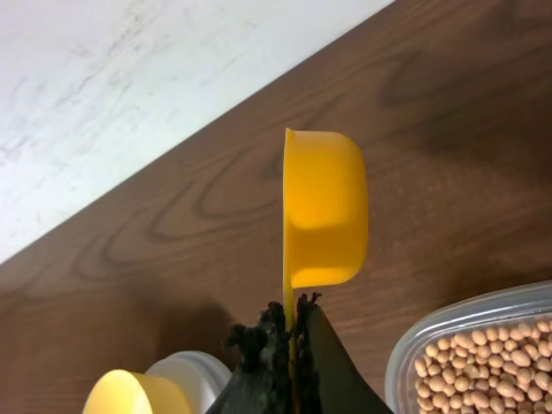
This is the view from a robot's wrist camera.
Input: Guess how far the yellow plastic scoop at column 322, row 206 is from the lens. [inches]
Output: Roughly 4.0 inches.
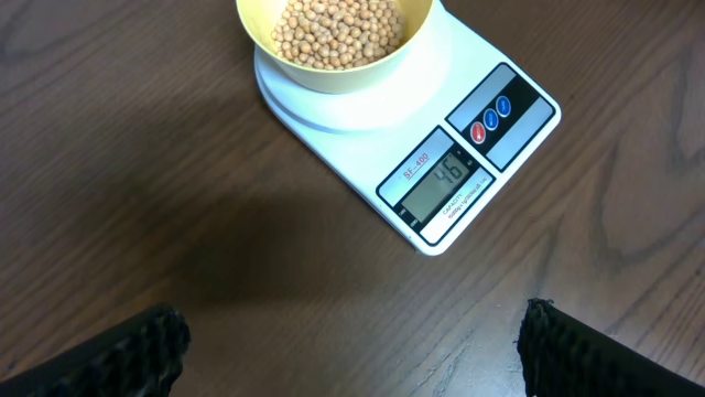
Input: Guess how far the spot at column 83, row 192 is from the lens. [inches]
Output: Roughly 10.3 inches.
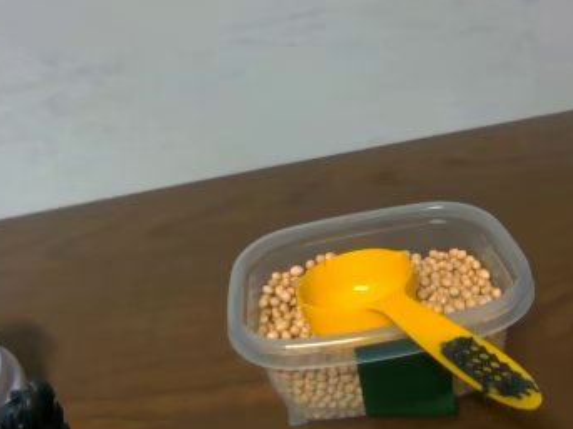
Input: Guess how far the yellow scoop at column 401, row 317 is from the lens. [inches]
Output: Roughly 9.7 inches.
